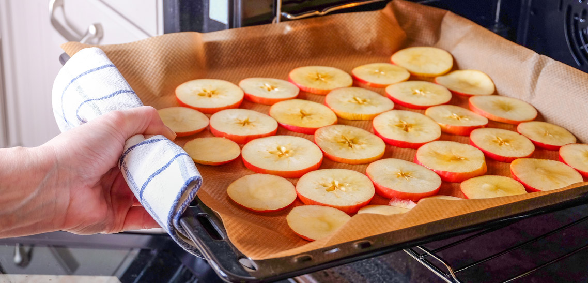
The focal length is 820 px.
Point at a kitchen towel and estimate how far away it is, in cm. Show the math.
Position in the image: (140, 153)
Edges: (67, 61), (200, 255)
Size in the image = √((200 - 67)² + (255 - 61)²) = 235 px
Actual size ≈ 18.9 cm
Depth = focal length × actual size / size in the image = 820 × 18.9 / 235 = 65.9 cm
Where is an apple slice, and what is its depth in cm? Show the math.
Position in the image: (281, 155)
Edges: (241, 154), (322, 157)
Size in the image = √((322 - 241)² + (157 - 154)²) = 81 px
Actual size ≈ 7.6 cm
Depth = focal length × actual size / size in the image = 820 × 7.6 / 81 = 76.9 cm
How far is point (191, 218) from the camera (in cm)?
61.9
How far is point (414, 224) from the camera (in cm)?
63.2
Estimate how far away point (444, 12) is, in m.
0.992
